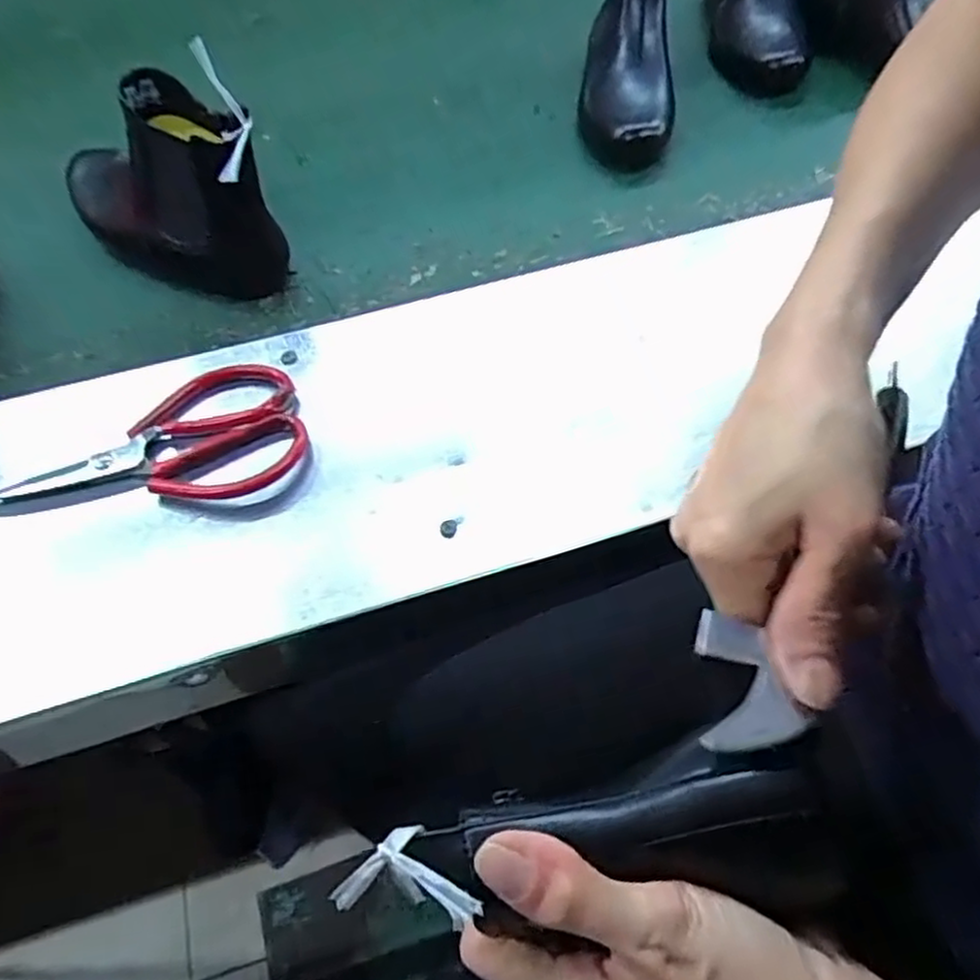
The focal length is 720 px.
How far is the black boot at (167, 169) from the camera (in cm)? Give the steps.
Edges: (132, 69), (250, 300)
True size ≈ 19.7 cm
Size in the image = √((250 - 132)² + (300 - 69)²) = 259 px
Depth = focal length × true size / size in the image = 720 × 19.7 / 259 = 54.8 cm
